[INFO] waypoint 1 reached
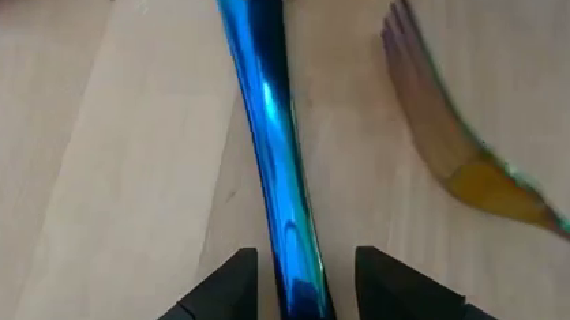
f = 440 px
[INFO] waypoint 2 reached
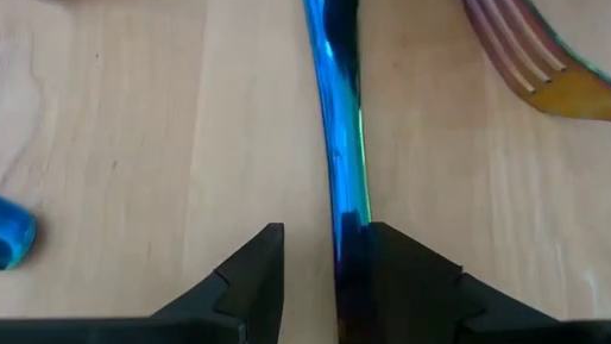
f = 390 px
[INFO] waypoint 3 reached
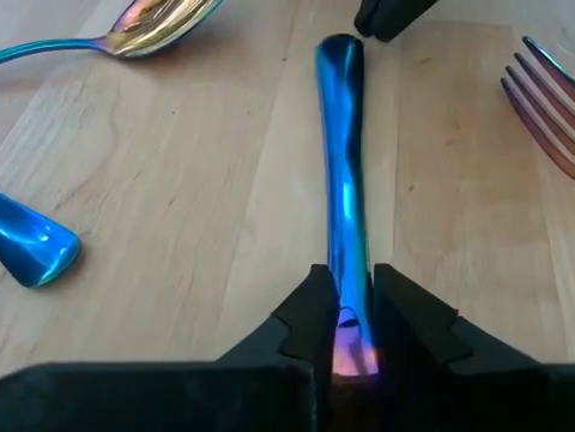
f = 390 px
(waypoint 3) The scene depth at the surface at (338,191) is 121 millimetres.
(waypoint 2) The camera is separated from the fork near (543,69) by 111 millimetres.
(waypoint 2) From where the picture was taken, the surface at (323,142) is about 121 millimetres away.
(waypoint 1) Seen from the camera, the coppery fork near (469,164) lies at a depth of 102 millimetres.
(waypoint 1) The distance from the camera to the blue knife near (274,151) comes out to 116 millimetres.
